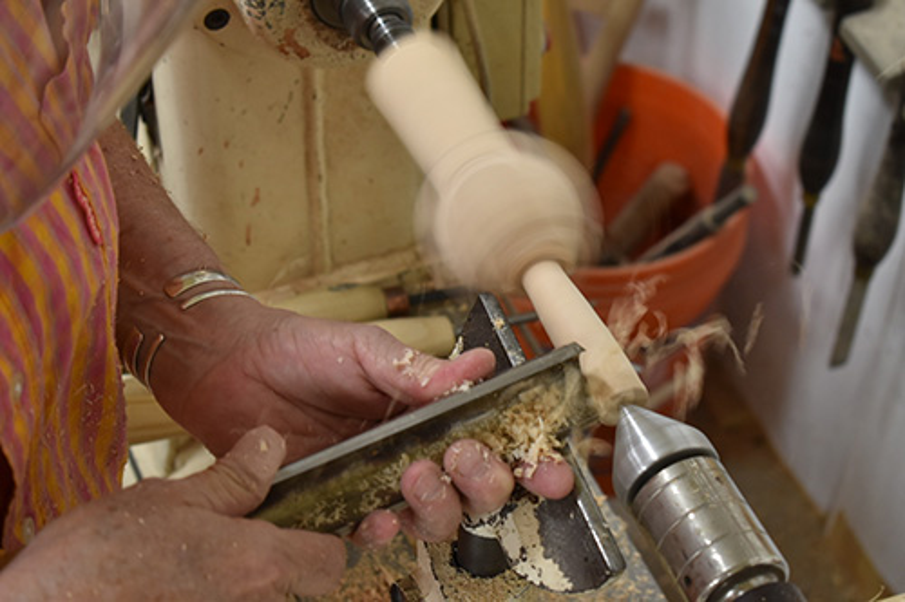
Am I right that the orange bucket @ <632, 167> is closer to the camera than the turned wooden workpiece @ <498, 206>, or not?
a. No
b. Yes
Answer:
a
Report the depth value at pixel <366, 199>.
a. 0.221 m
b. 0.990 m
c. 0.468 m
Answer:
b
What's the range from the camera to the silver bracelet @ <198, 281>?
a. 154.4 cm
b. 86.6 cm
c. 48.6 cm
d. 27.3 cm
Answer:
b
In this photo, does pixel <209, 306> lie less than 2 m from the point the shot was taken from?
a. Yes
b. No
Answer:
a
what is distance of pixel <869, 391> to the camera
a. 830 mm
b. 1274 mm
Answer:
b
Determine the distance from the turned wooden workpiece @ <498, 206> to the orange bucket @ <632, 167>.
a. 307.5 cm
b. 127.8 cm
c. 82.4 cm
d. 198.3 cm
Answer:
c
